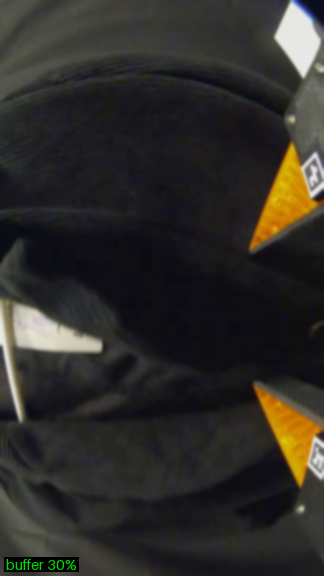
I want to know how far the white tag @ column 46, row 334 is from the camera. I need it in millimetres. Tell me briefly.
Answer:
Roughly 144 millimeters.
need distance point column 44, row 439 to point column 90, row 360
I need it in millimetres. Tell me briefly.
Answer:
That's roughly 61 millimeters.
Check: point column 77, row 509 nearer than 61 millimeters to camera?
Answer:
No
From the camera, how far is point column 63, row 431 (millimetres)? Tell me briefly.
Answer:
That's 112 millimeters.
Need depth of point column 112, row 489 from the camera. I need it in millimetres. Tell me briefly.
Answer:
Looks like 101 millimeters.
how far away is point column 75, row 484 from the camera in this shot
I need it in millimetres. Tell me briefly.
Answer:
It's roughly 99 millimeters from the lens.
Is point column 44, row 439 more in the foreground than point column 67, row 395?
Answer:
Yes
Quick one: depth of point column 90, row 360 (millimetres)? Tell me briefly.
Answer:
Maybe 151 millimeters.
